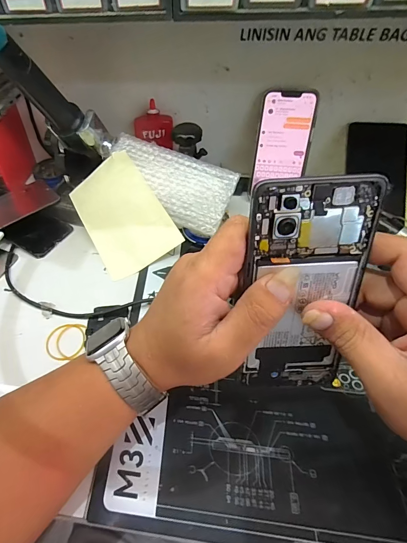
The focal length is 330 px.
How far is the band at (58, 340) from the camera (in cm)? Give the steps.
Opposite edges: (45, 342), (84, 342)
Actual span parallel to the image plane ≈ 4.3 cm
Span in the image = 84 − 45 = 39 px
Distance = focal length × actual span ÷ span in the image = 330 × 4.3 ÷ 39 = 36.4 cm
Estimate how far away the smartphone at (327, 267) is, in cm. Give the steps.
Opposite edges: (324, 176), (290, 385)
Actual span parallel to the image plane ≈ 14.1 cm
Span in the image = √((324 − 290)² + (385 − 176)²) = 212 px
Distance = focal length × actual span ÷ span in the image = 330 × 14.1 ÷ 212 = 21.9 cm
